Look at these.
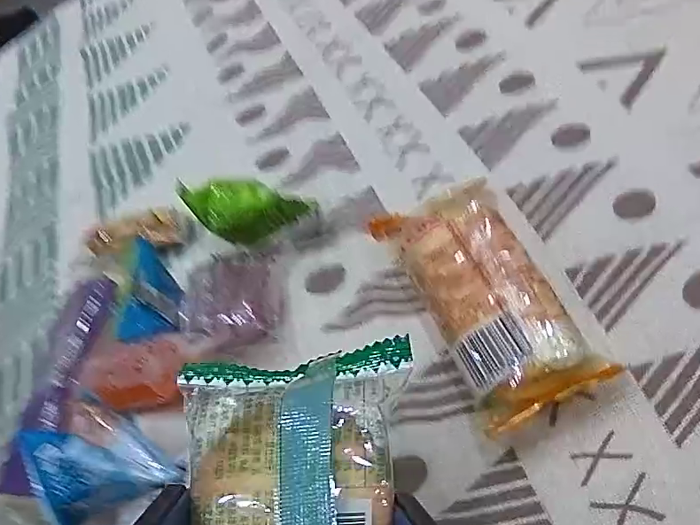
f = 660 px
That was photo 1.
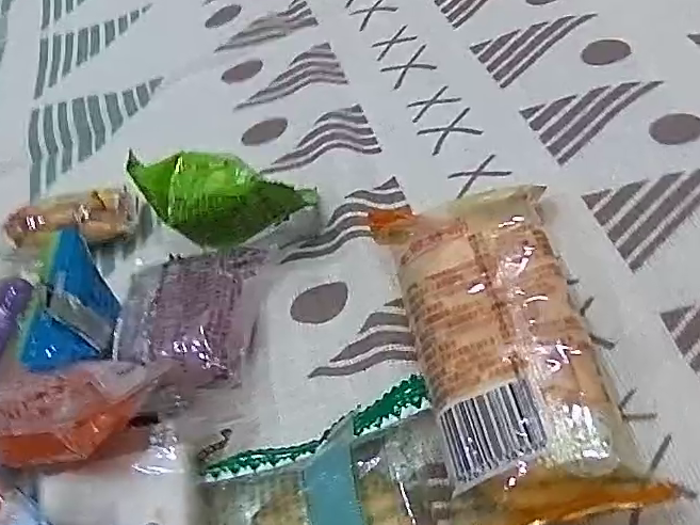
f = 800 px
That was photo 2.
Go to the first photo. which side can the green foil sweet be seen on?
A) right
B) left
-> B
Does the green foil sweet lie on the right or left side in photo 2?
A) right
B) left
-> B
